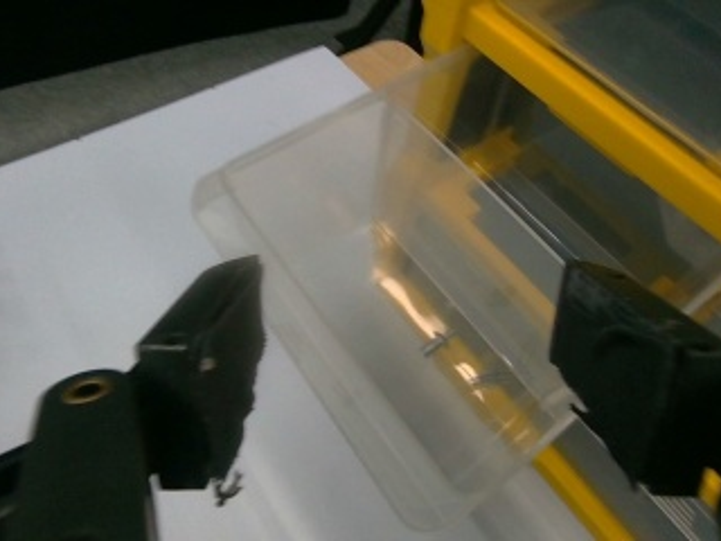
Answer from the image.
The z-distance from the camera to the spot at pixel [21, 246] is 35 cm.
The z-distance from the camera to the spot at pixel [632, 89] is 15 cm.
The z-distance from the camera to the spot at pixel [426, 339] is 33 cm.
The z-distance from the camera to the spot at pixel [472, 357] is 31 cm.
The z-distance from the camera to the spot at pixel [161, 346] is 7 cm.
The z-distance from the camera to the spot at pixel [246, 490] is 28 cm.
